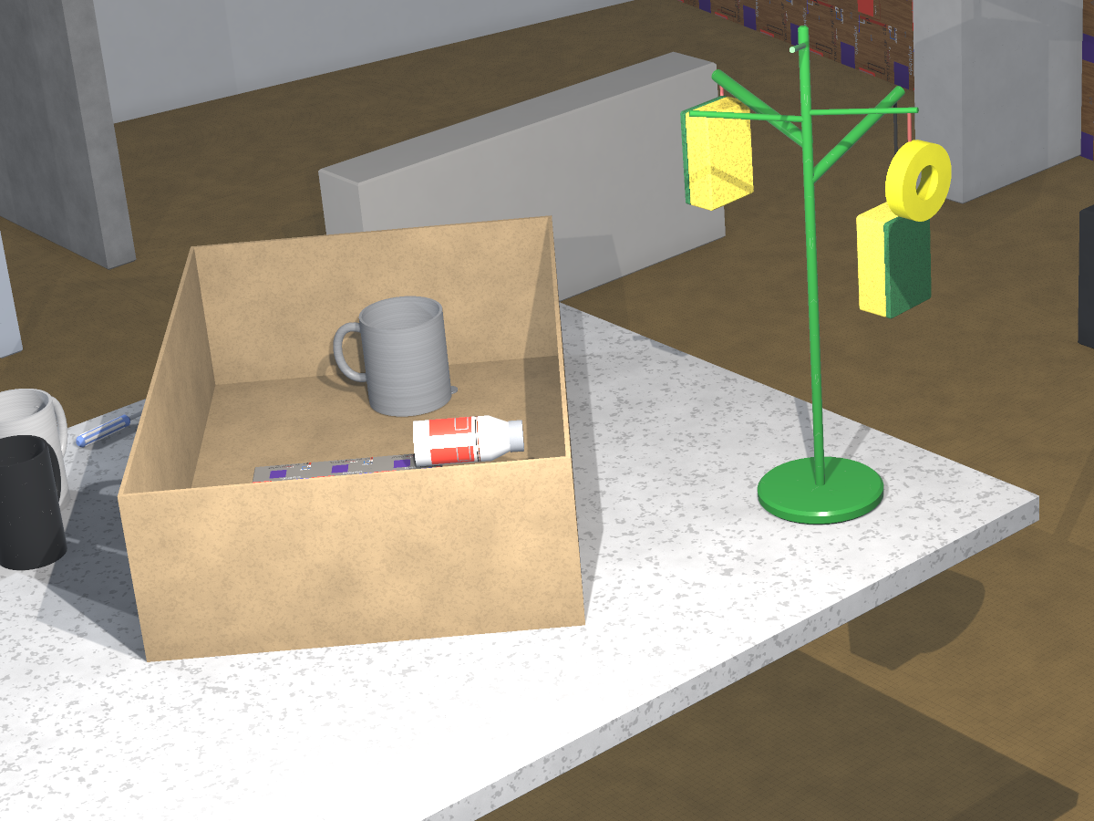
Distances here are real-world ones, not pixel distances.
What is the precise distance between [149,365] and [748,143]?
2.27 m

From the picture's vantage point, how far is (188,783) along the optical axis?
2004mm

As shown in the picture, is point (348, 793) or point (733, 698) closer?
point (348, 793)

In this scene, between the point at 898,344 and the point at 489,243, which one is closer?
the point at 489,243

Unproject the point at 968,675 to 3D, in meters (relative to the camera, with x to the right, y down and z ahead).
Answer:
(0.567, 0.356, 3.235)

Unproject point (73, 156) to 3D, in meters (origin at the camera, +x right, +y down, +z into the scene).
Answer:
(-0.945, -0.506, 4.801)

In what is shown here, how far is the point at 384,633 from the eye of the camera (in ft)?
7.16

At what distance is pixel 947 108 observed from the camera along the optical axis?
4.74m

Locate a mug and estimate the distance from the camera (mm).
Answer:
[401, 355], 2572 mm

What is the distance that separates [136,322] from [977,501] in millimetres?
2572

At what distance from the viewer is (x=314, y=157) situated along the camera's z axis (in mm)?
5378

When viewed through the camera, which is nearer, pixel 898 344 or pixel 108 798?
pixel 108 798

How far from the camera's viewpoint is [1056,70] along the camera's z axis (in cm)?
485.6

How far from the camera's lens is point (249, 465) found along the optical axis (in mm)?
2530

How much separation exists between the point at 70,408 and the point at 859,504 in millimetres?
2256

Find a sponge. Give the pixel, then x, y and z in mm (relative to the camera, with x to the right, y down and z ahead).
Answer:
(892,262), at (329, -141, 2289)

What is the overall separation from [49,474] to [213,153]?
3184 millimetres

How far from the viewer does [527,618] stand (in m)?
2.18

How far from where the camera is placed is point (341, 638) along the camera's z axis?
7.159ft
